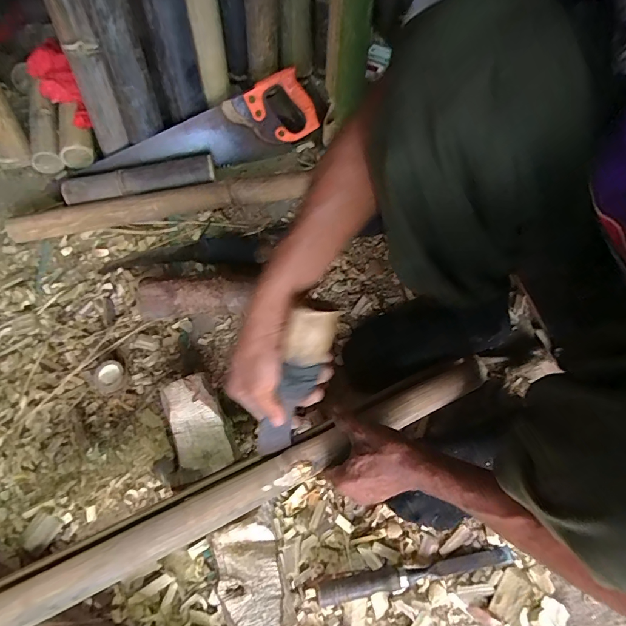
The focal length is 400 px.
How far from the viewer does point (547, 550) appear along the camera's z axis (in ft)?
1.02

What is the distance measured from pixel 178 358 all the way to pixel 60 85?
0.59 meters

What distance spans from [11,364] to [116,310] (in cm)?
17.1

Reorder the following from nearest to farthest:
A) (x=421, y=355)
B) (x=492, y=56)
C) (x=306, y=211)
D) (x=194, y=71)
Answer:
(x=492, y=56) → (x=306, y=211) → (x=421, y=355) → (x=194, y=71)

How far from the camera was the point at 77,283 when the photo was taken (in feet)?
2.24

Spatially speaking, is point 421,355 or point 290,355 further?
point 421,355

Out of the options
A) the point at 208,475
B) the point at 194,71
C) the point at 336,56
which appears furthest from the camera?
the point at 194,71

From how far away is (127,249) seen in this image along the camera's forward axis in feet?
2.31

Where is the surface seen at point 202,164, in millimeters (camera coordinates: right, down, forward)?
(-194, -263, 708)

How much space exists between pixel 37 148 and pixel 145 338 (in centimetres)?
42.5

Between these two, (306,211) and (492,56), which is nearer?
(492,56)

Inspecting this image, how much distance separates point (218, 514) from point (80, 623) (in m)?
0.20

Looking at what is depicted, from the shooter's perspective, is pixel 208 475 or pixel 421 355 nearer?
pixel 208 475

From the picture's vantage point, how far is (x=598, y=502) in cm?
15.8

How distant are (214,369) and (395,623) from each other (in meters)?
0.40

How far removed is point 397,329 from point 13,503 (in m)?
0.58

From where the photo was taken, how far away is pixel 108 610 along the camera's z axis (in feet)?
1.62

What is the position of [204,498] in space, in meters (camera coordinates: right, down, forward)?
(-0.124, 0.211, 0.458)

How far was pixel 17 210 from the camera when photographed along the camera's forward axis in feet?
2.39

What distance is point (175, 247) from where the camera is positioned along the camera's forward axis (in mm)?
701

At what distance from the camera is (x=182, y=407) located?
53.1 centimetres

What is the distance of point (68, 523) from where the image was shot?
53.5 cm

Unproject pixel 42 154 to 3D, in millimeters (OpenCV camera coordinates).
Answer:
(-496, -290, 737)
